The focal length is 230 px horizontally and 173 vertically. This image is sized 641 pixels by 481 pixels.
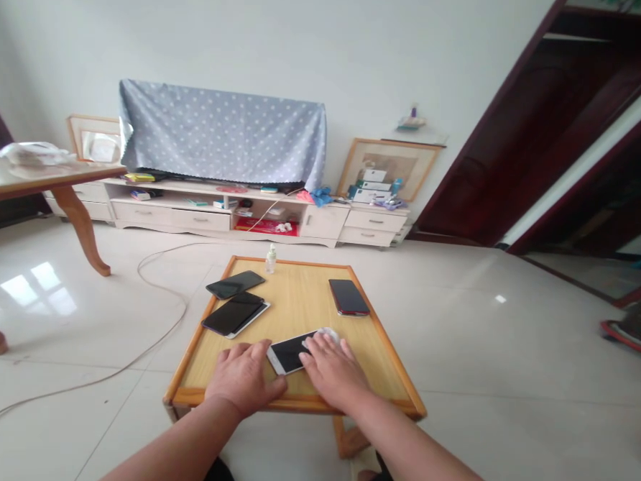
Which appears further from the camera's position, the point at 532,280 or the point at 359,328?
the point at 532,280

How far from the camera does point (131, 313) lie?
97.6 cm

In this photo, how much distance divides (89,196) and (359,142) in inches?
88.07

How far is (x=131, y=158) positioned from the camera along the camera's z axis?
156.3 cm

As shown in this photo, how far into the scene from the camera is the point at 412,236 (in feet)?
8.12

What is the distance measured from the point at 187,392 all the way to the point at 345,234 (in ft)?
5.76

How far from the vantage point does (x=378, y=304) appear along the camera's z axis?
1989mm

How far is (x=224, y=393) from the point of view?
0.998 ft

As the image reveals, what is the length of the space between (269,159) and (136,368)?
5.678 ft

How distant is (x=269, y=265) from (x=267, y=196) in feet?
3.79

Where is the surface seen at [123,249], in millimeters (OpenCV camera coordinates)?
(-1455, 85, 1467)

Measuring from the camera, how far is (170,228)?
172.8 cm

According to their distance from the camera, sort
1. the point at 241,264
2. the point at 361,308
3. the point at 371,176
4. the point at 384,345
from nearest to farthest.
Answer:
the point at 384,345
the point at 361,308
the point at 241,264
the point at 371,176

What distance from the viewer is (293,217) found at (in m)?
2.19

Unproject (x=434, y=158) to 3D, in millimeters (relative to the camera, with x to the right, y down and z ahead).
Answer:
(899, -883, 2112)

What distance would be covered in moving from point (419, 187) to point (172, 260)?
86.77 inches

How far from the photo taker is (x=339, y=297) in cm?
62.3

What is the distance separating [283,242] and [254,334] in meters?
1.51

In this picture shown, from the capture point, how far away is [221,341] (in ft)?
1.43

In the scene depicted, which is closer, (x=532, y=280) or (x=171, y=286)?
(x=171, y=286)

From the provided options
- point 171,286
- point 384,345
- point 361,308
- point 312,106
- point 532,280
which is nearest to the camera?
point 384,345

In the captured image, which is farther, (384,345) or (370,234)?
(370,234)

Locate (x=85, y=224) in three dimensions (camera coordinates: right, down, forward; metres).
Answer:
(-1.133, -0.104, 0.932)
